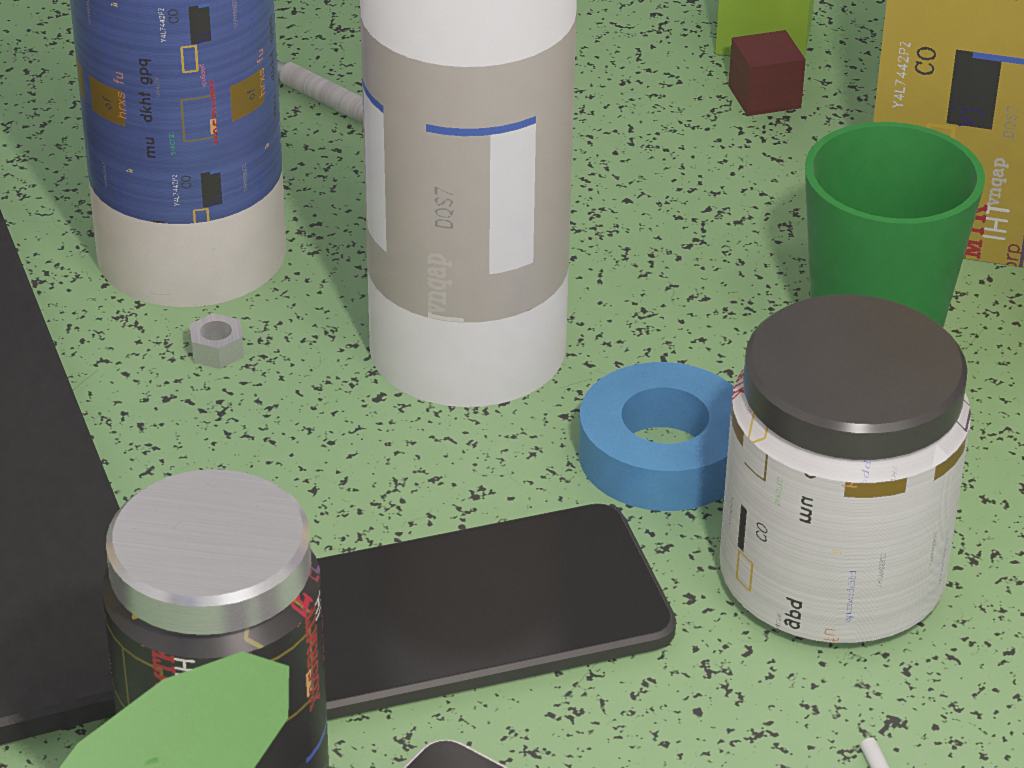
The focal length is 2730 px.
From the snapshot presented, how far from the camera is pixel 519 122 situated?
951 mm

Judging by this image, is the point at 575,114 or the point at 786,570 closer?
the point at 786,570

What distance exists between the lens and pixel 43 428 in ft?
3.262

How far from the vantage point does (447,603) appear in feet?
3.052

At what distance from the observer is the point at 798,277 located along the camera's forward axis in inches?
42.96

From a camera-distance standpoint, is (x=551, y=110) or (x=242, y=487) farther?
(x=551, y=110)

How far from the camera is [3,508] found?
3.150ft

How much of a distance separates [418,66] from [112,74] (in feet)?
0.453

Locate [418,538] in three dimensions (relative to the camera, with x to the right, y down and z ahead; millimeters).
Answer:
(-33, 54, 956)

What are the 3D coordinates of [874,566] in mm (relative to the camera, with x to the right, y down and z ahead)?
(119, 60, 900)

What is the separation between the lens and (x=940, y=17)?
3.400 feet

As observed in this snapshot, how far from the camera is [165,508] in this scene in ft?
2.626

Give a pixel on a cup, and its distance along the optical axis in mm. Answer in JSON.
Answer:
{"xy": [890, 188], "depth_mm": 1033}

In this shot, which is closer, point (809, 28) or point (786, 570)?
point (786, 570)

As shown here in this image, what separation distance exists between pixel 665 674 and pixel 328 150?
33.7 cm

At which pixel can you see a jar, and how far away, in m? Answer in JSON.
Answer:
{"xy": [218, 595], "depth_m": 0.772}

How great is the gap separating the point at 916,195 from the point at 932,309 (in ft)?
0.162

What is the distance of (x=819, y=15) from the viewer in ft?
4.093

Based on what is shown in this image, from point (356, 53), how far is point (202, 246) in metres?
0.195
